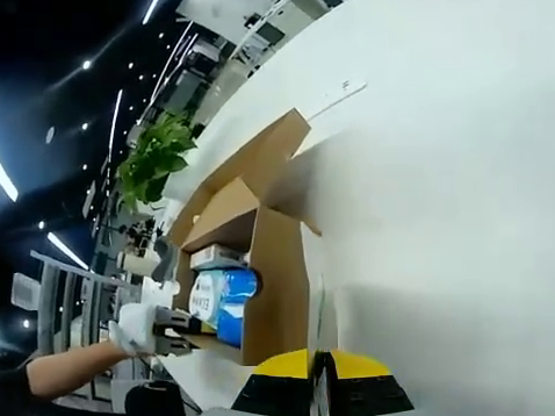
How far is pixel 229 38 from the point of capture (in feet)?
14.526

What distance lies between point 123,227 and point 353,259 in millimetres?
6561

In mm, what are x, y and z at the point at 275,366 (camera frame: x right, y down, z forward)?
(-3, 63, 84)

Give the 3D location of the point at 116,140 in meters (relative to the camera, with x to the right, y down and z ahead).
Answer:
(-4.248, -1.893, 5.237)

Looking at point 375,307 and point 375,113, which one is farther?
point 375,113

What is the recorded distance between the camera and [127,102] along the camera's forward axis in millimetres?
5092

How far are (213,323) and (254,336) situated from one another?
172 millimetres

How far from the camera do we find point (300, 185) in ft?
1.188

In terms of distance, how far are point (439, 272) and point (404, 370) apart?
8.9cm

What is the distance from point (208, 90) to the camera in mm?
5615

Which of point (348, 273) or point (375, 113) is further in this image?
point (375, 113)

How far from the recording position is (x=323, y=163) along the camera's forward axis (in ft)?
1.108

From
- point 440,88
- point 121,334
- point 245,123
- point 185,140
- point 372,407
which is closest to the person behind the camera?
point 372,407

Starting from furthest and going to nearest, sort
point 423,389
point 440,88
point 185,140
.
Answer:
point 185,140 > point 440,88 > point 423,389

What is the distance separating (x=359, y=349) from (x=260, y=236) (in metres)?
0.141

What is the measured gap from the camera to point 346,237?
25.7 cm

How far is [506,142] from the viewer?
0.465 ft

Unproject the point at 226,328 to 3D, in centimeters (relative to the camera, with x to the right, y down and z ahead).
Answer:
(-7.0, 15.1, 28.5)

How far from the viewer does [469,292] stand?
0.443 feet

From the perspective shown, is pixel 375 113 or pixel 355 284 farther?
pixel 375 113

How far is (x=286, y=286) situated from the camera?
21.8 centimetres

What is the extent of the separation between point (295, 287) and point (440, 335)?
140 mm

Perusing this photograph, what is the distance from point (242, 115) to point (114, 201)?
623.6 centimetres
